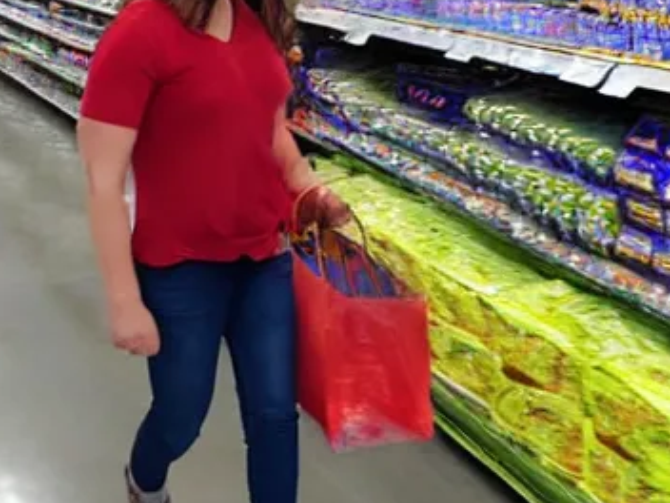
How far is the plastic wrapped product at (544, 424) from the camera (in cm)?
249.8
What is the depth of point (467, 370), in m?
2.820
